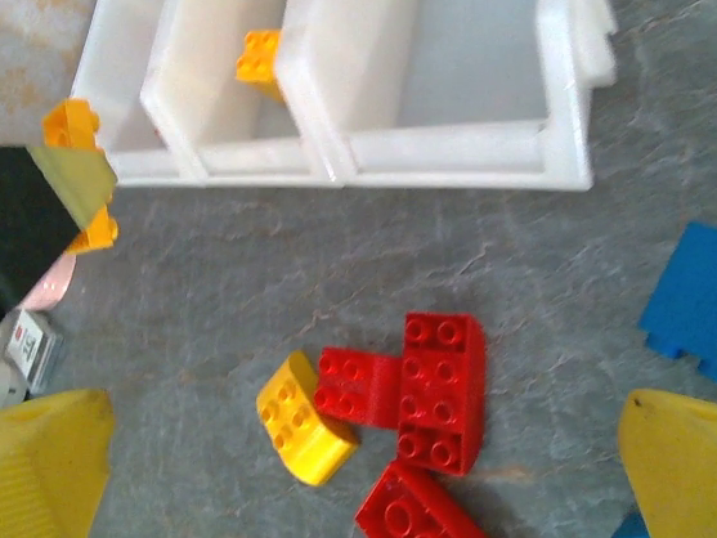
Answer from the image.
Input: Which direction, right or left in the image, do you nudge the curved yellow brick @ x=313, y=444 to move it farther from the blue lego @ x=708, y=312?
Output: left
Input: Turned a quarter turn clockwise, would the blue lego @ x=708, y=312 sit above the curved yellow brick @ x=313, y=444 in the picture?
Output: no
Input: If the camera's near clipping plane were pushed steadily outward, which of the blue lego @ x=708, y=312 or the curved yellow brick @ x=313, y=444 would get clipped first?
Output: the blue lego
